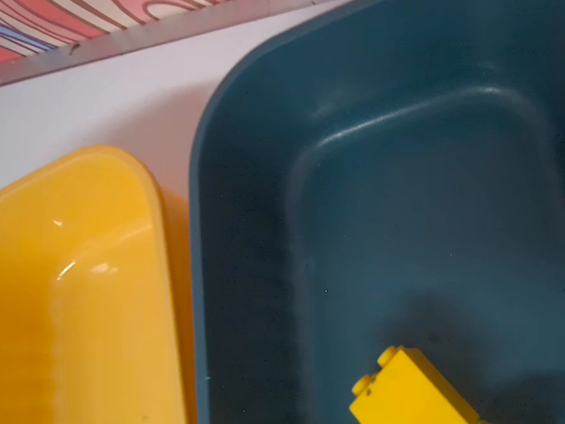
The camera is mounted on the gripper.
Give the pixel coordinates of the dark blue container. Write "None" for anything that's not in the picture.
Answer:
(434, 170)
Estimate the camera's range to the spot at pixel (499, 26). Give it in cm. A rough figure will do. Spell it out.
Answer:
Sixteen centimetres.
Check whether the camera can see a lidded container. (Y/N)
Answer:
N.
